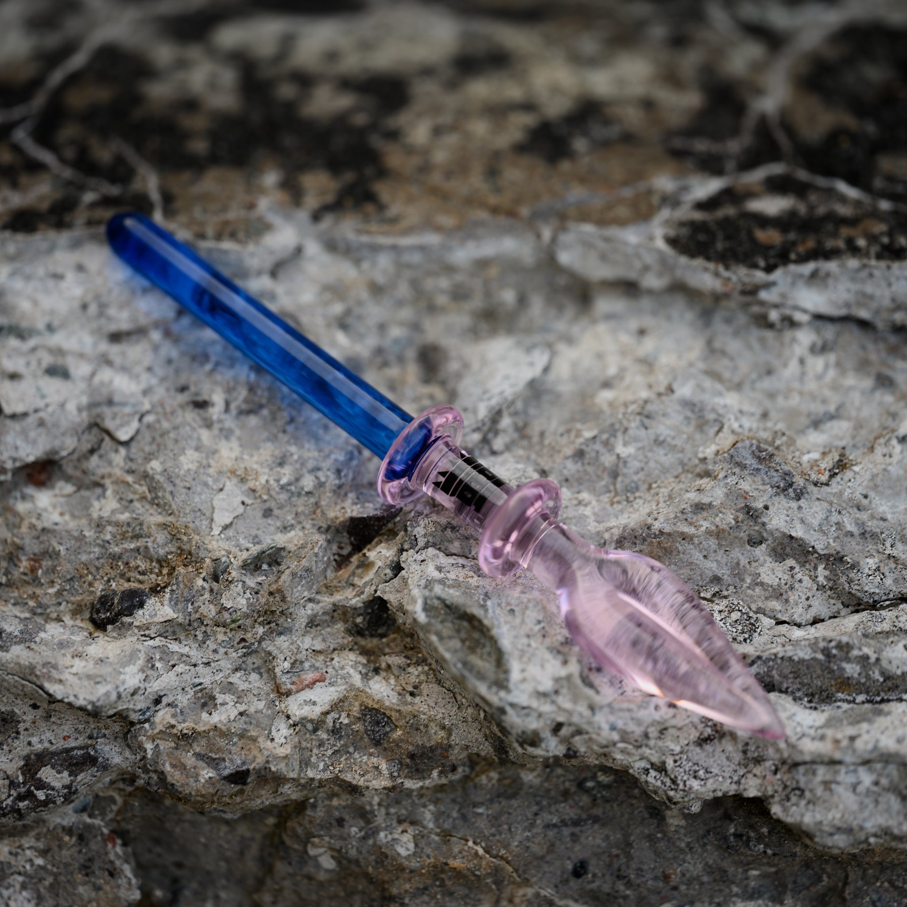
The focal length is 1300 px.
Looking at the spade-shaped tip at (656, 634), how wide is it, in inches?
0.6
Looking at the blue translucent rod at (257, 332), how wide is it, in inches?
0.3
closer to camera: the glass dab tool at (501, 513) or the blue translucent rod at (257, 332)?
glass dab tool
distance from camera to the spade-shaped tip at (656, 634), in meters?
0.185
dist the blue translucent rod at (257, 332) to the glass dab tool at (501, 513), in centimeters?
6.1
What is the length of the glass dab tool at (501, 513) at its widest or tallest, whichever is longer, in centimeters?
12.7
